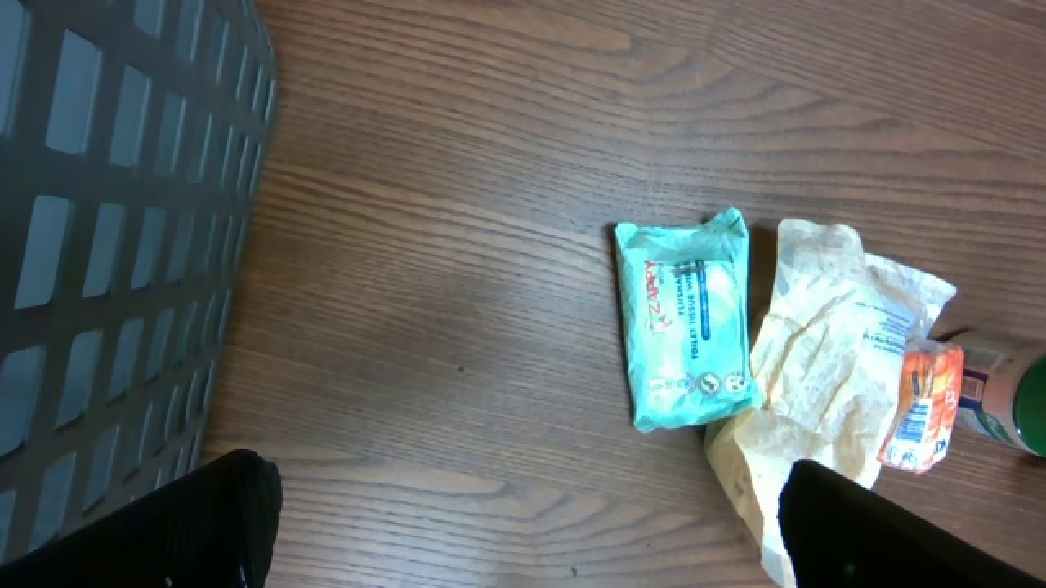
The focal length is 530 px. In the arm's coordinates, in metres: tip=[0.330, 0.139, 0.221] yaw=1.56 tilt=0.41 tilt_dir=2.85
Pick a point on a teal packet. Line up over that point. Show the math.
Teal packet: pixel (680, 263)
Where the gripper would land: (480, 326)
Offset right in the picture ≈ 0.114 m
Offset up in the picture ≈ 0.038 m
Picture right, in the arm's axes = (cos(yaw), sin(yaw)) = (cos(1.56), sin(1.56)) = (0.011, 1.000)
Picture up, in the arm's axes = (-sin(yaw), cos(yaw)) = (-1.000, 0.011)
Move = offset right · picture right + offset up · picture up = 0.114 · (0.011, 1.000) + 0.038 · (-1.000, 0.011) = (-0.037, 0.114) m
Goal = tip + move = (0.330, 0.139) + (-0.037, 0.114) = (0.293, 0.253) m
Length of the move = √((-0.037)² + 0.114²) = 0.120 m
Lined up before moving (within 0.02 m)? 0.120 ≥ 0.02, so no
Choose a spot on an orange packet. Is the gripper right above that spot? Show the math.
Orange packet: pixel (917, 441)
Where the gripper would land: (480, 326)
Offset right in the picture ≈ 0.255 m
Offset up in the picture ≈ -0.064 m
Picture right, in the arm's axes = (cos(yaw), sin(yaw)) = (cos(1.56), sin(1.56)) = (0.011, 1.000)
Picture up, in the arm's axes = (-sin(yaw), cos(yaw)) = (-1.000, 0.011)
Move = offset right · picture right + offset up · picture up = 0.255 · (0.011, 1.000) + (-0.064) · (-1.000, 0.011) = (0.067, 0.254) m
Goal = tip + move = (0.330, 0.139) + (0.067, 0.254) = (0.397, 0.393) m
Length of the move = √(0.067² + 0.254²) = 0.263 m
Lined up (within 0.02 m)? 0.263 ≥ 0.02, so no
